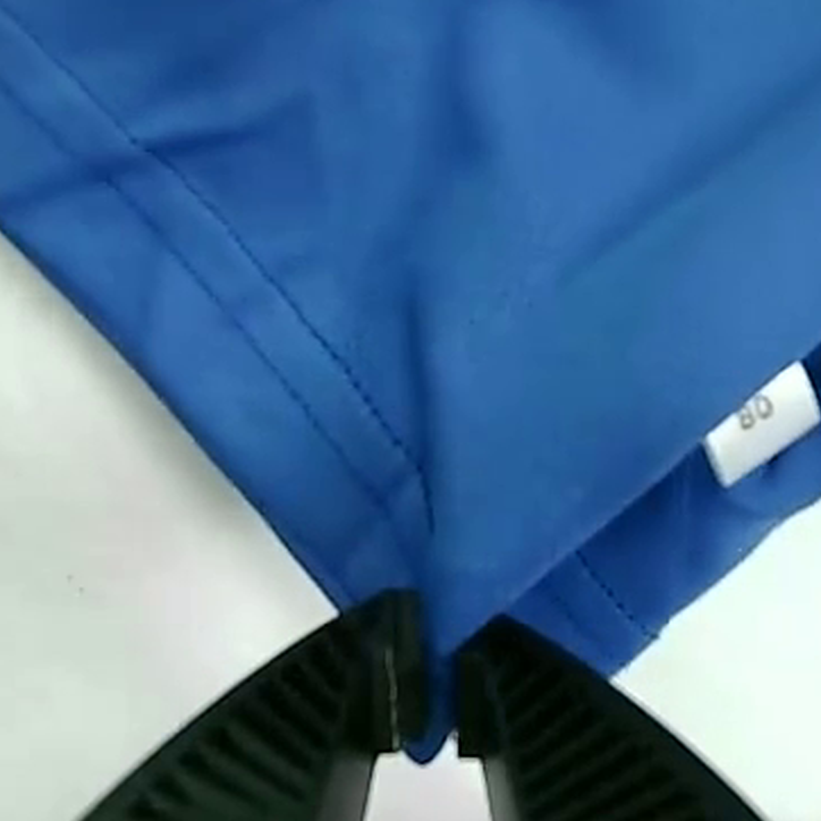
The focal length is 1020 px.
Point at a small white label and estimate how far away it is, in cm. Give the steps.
Pixel: (783, 411)
Endpoints: (715, 468), (812, 387)
Size in pixels = sqrt((812 - 715)^2 + (468 - 387)^2) = 126 px
Actual size: about 1.8 cm
Depth = focal length * actual size / size in pixels = 1020 * 1.8 / 126 = 14.6 cm
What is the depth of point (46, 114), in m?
0.15
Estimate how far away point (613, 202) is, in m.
0.14
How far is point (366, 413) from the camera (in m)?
0.15
